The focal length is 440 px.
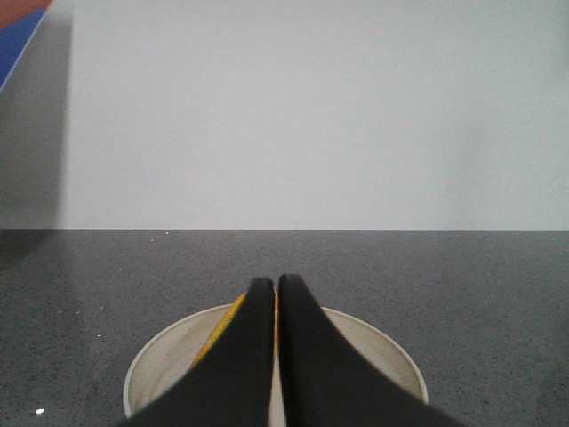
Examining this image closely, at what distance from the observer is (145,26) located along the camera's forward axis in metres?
0.60

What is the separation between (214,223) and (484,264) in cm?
39.1

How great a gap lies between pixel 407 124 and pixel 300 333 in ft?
2.07

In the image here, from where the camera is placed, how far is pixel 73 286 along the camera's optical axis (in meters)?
0.49

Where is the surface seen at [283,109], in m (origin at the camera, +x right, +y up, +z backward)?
(0.014, 0.126, -0.647)

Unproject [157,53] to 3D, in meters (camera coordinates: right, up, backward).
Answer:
(-0.160, 0.197, -0.613)

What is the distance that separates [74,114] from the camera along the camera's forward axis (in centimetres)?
62.0

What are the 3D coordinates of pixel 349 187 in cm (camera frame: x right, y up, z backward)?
(11.9, 1.3, -68.2)

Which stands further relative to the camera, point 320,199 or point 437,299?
point 320,199

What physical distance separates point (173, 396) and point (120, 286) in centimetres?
46.4

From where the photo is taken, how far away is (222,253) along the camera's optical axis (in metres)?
0.60

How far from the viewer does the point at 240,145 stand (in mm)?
655

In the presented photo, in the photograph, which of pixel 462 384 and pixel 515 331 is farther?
pixel 515 331

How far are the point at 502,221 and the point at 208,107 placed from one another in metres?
0.51

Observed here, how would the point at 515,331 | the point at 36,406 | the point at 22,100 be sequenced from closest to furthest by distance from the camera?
the point at 36,406 < the point at 515,331 < the point at 22,100

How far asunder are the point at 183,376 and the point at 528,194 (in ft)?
2.51

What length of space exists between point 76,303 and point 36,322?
0.04 m

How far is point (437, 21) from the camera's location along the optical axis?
0.63 m

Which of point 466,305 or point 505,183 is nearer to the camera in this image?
point 466,305

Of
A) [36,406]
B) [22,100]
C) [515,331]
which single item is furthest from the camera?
[22,100]

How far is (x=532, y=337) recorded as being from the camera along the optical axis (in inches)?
17.07

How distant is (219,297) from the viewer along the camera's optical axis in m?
0.47

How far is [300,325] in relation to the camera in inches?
3.36
